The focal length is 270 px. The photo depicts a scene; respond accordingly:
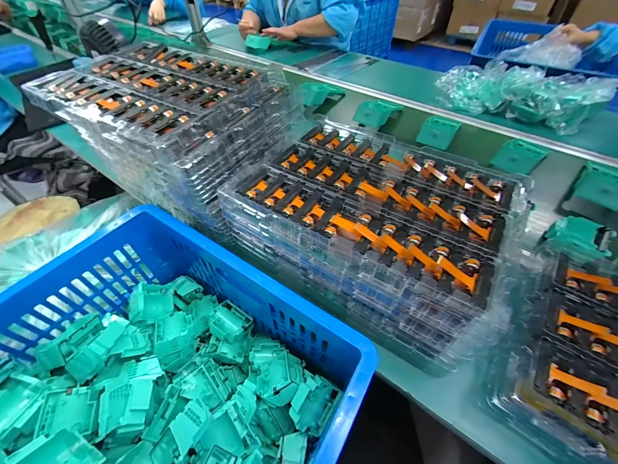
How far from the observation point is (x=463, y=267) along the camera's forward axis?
315 mm

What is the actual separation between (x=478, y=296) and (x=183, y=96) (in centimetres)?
51.6

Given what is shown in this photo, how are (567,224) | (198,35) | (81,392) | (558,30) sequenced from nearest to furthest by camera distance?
(81,392)
(567,224)
(558,30)
(198,35)

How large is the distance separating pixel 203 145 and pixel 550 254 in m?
0.57

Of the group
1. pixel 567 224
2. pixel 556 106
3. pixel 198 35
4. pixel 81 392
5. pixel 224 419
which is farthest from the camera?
pixel 198 35

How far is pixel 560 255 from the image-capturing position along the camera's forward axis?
43.1cm

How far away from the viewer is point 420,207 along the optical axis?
0.37 metres

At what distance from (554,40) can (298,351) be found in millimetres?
1533

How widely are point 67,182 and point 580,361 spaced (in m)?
1.87

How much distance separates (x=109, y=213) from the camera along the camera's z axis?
781 mm

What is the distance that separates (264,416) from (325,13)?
1.49 m

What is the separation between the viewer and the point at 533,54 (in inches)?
45.47

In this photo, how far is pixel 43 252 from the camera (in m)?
0.73

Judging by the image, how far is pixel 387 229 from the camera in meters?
0.35

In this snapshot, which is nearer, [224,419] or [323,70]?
[224,419]

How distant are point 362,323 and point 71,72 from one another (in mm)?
706

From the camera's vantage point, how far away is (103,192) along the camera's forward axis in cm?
143.2

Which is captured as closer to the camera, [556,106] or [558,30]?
[556,106]

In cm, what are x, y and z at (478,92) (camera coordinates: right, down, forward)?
(55.8, -46.0, 89.4)

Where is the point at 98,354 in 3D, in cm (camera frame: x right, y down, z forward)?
(-32.7, 19.0, 42.3)

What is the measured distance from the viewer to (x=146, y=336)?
1.624 ft

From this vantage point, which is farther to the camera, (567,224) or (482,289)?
(567,224)

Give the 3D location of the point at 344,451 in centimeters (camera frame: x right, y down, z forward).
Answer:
(5.8, 35.6, 44.1)
